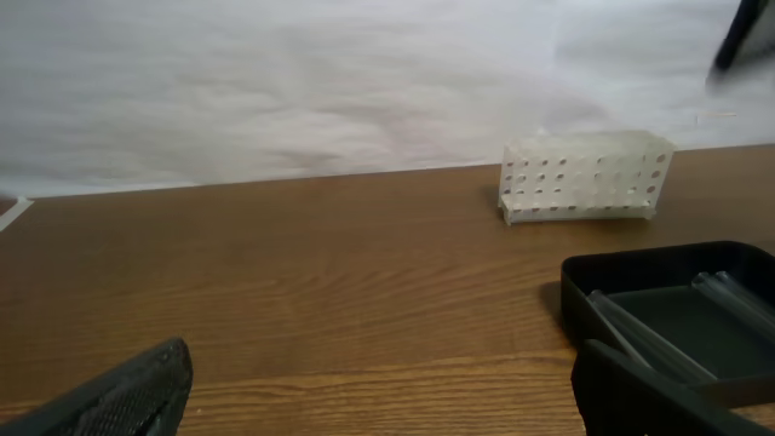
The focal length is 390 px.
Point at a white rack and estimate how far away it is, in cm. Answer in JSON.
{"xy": [583, 176], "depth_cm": 45.3}
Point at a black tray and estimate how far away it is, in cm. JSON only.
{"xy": [655, 271], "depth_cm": 35.3}
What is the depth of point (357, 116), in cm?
58.9
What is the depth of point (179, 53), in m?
0.530
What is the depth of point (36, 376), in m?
0.320
